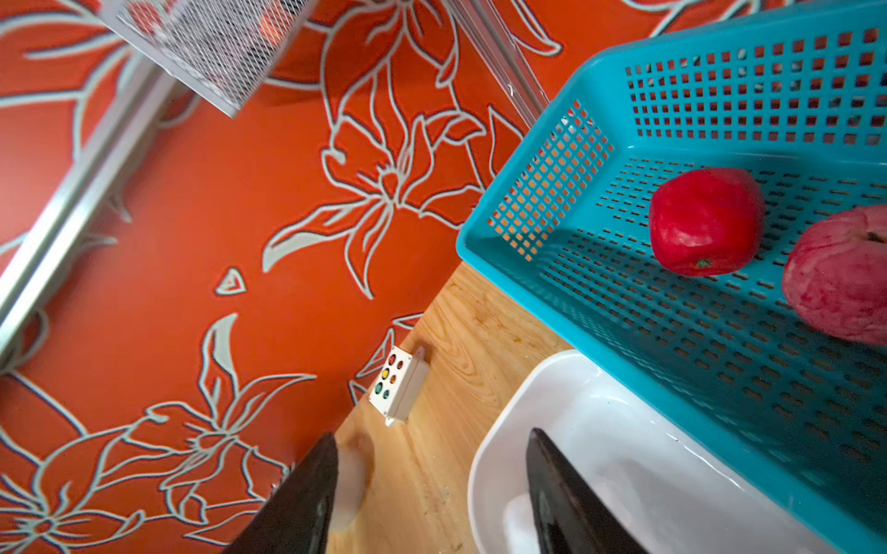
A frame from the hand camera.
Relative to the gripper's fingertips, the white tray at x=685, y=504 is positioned 0.169 m to the right, 0.138 m down and 0.060 m forward.
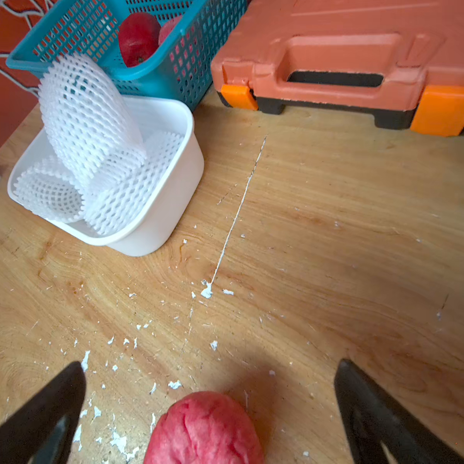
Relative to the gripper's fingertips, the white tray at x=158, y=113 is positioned 0.063 m to the left, 0.062 m up and 0.258 m forward.
